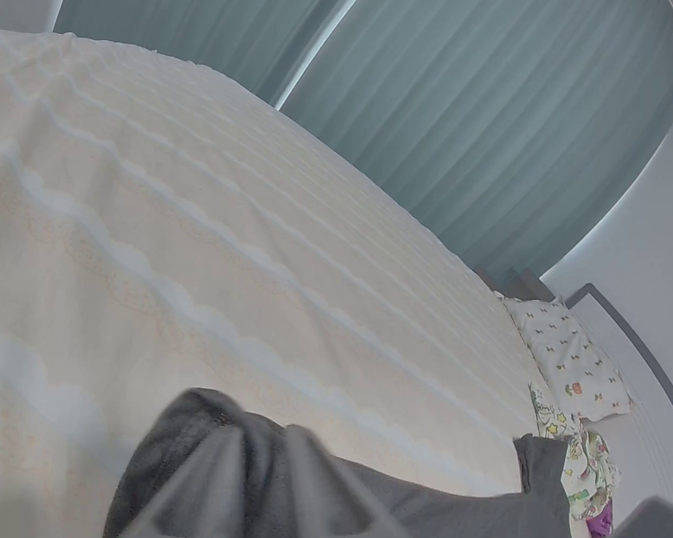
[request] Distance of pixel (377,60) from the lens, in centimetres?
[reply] It's about 113.8 centimetres away.
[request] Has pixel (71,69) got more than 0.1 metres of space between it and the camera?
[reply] Yes.
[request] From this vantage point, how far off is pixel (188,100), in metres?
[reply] 0.379 metres or so.
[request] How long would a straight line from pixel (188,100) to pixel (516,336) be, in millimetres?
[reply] It's about 1261 millimetres.
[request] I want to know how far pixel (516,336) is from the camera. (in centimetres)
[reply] Looks like 103.2 centimetres.
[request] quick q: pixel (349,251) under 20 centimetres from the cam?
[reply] No.
